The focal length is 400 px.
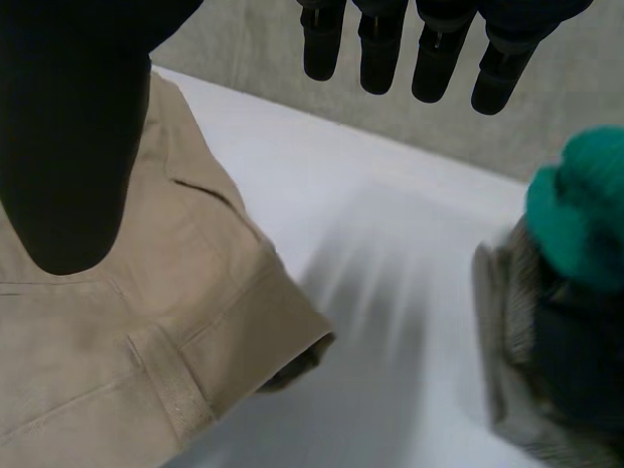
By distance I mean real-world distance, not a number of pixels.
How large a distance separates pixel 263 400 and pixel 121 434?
0.067 meters

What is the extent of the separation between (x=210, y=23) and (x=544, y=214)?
0.578 meters

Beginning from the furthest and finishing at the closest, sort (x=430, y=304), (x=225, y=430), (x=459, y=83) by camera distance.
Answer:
(x=459, y=83) > (x=430, y=304) > (x=225, y=430)

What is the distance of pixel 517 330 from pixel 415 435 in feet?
0.295

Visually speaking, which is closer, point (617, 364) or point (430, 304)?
point (617, 364)

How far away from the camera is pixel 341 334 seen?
0.251 meters

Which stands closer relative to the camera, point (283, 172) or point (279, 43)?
point (283, 172)

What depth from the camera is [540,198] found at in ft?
0.911

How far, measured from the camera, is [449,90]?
56.1 cm

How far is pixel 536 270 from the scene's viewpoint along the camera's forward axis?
272 millimetres

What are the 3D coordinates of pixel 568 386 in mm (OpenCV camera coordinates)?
(132, 79, 206)

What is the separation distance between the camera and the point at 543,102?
53.3 cm

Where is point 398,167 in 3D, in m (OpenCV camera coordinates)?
(0.113, -0.087, 0.523)

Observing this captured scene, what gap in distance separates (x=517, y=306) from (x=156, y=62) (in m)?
0.681

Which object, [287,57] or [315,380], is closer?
[315,380]

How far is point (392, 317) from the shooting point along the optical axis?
0.904 feet

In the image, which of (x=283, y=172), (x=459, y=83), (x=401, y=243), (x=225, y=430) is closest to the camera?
(x=225, y=430)

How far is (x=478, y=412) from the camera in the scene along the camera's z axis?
0.226 meters

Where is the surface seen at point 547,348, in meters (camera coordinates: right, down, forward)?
(0.129, 0.063, 0.218)

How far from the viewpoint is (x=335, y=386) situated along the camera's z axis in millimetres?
219

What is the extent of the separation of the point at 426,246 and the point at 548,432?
0.186 metres

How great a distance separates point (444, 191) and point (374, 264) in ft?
0.702

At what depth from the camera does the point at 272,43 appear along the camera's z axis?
608mm
